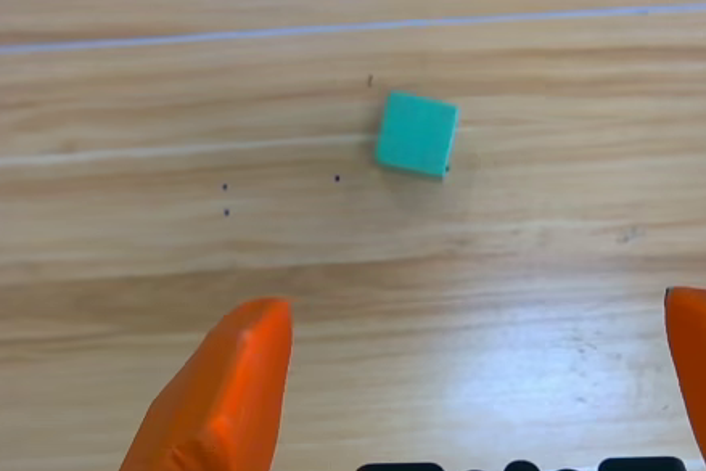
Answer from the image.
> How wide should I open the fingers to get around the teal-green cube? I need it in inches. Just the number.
1.6
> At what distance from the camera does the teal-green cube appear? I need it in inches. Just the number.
13.8
